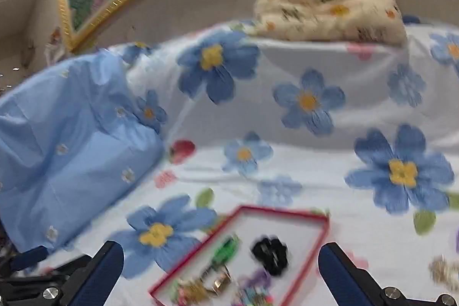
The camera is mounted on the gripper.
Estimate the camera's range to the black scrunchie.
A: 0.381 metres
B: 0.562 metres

A

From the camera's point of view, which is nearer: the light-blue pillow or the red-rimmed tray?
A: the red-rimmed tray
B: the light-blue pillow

A

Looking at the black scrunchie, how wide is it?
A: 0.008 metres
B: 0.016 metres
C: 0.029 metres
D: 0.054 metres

D

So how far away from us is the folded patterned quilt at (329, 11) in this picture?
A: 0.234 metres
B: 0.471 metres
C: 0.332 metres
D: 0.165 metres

B

